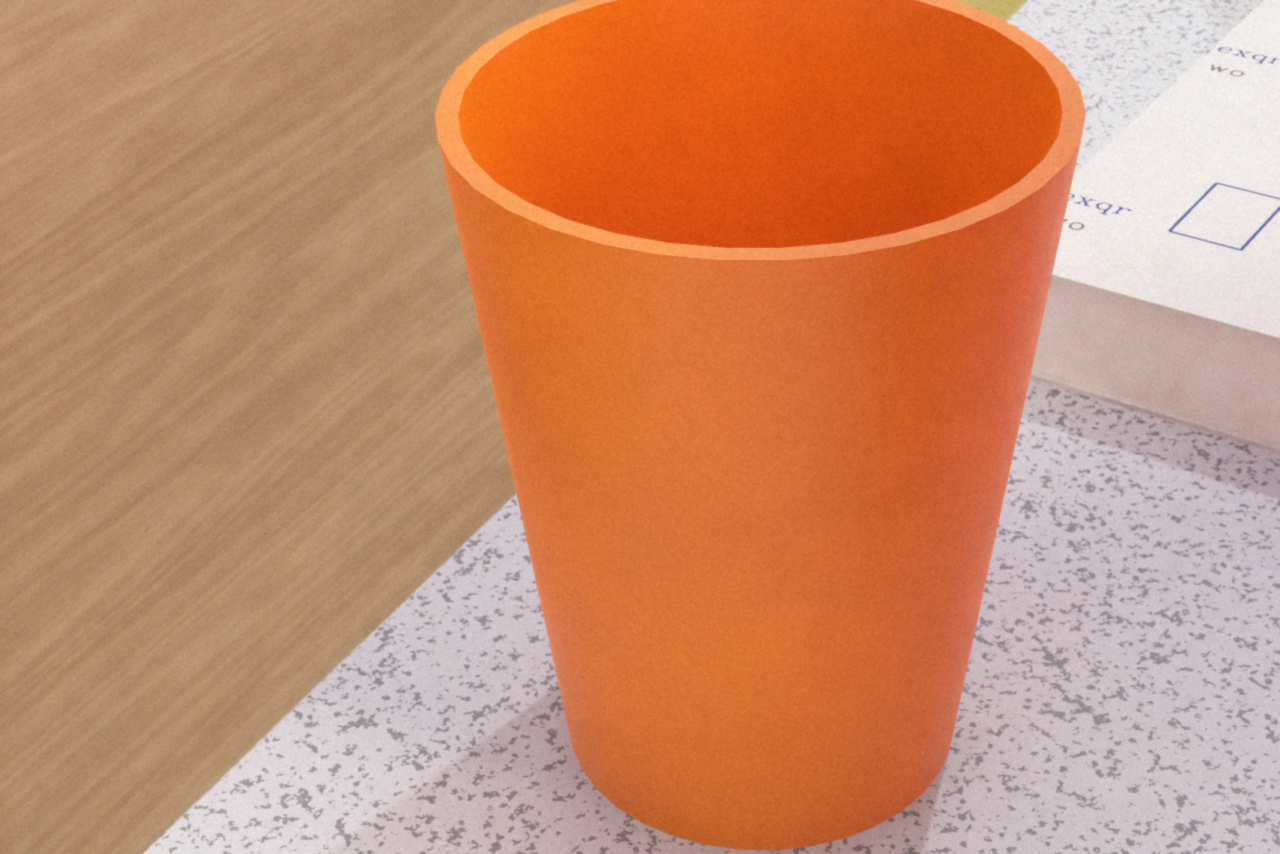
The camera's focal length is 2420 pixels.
[INFO] distance pixel [975, 0] to the cup at [760, 395] (inches): 84
[INFO] estimated depth of pixel [375, 708] (inches): 15
[INFO] pixel [1002, 244] z distance from camera (inches): 12
[INFO] range to the cup at [760, 395] (inches): 12
